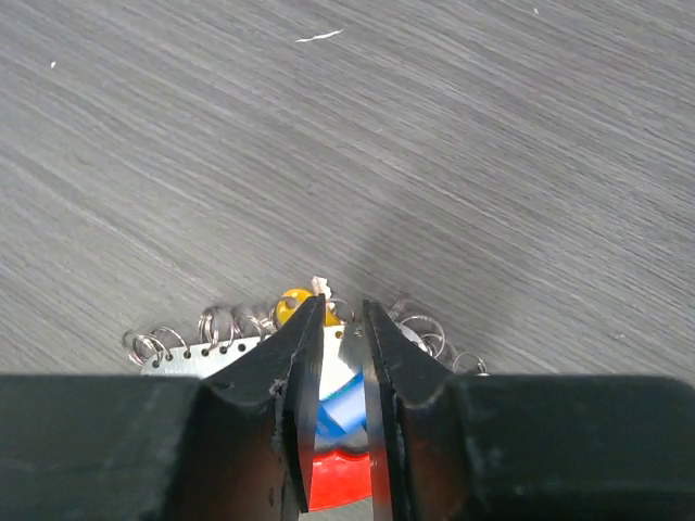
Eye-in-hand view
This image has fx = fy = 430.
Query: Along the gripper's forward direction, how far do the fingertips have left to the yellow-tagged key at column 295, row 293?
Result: approximately 4.5 cm
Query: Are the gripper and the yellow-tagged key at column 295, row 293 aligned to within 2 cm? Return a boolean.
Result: false
